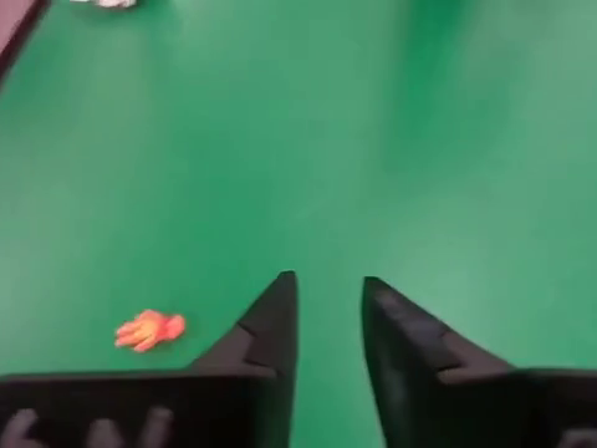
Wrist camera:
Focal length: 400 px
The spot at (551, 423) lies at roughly 38 mm from the camera.
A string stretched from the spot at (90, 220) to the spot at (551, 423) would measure 295 mm.
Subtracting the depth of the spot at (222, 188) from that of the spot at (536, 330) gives -46 mm.
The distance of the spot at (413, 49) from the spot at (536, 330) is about 223 mm.
